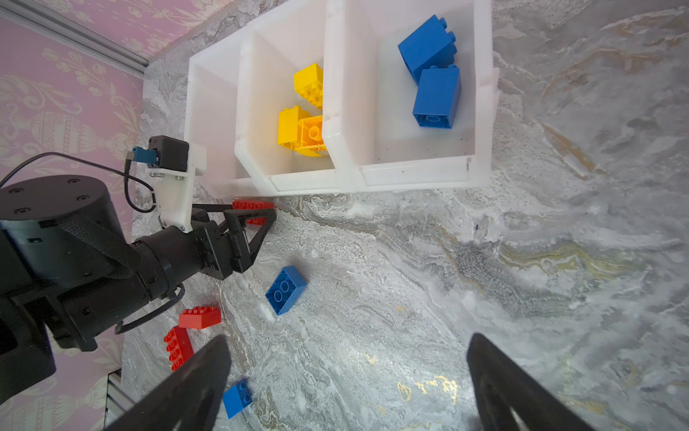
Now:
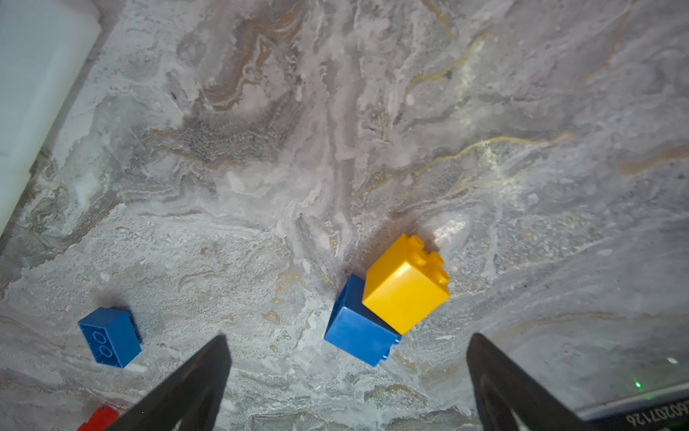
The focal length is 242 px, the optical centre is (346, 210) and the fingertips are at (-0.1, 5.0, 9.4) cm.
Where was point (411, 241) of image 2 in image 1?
out of view
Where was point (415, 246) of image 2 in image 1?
out of view
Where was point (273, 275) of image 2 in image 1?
[437, 372]
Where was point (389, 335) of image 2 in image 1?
out of view
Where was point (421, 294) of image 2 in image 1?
out of view
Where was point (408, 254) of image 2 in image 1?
out of view
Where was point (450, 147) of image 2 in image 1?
out of view
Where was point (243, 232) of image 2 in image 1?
[442, 327]
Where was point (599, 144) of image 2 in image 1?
out of view
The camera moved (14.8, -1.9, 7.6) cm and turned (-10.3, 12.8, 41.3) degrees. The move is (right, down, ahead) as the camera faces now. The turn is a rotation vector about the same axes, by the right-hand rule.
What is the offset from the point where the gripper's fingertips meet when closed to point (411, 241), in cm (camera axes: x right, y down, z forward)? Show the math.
In image 1: out of view, so can't triangulate
Depth ≈ 14.7 cm
Right of the camera = (x - centre x) * depth / focal length = (411 - 346) * 14.7 / 242 = 3.9 cm
Down from the camera = (y - centre y) * depth / focal length = (241 - 210) * 14.7 / 242 = 1.9 cm
Offset = (right, down, depth) - fingertips = (3.9, 1.9, 14.7) - (-0.1, 5.0, 9.4) = (4.0, -3.1, 5.3) cm
Between the fingers? no
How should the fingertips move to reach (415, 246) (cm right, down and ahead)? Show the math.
In image 1: out of view, so can't triangulate
Depth ≈ 14.4 cm
Right of the camera = (x - centre x) * depth / focal length = (415 - 346) * 14.4 / 242 = 4.1 cm
Down from the camera = (y - centre y) * depth / focal length = (246 - 210) * 14.4 / 242 = 2.1 cm
Offset = (right, down, depth) - fingertips = (4.1, 2.1, 14.4) - (-0.1, 5.0, 9.4) = (4.2, -2.9, 5.0) cm
Between the fingers? no
